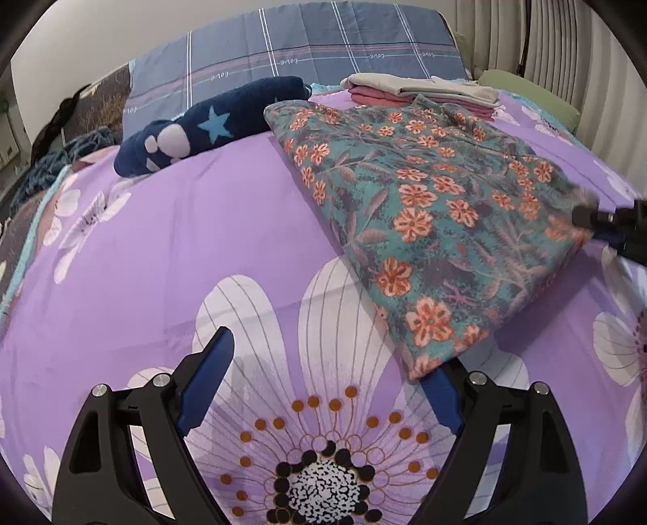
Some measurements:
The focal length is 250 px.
What's the depth to the point at (227, 302), in centimeters? Round it. Say it as you would aloud.
Fourteen centimetres
Roughly how far is the point at (242, 354) from the point at (364, 247) in the actual scene, in centimeters? Round it. Say it as you would aloud.
Eight centimetres
The point at (478, 389) closer than the point at (242, 354)? Answer yes or no.
Yes
What margin of depth does the point at (244, 56) have over the point at (364, 247), in centimeters? Round it. Say it as you would aloud.
Fifty-three centimetres
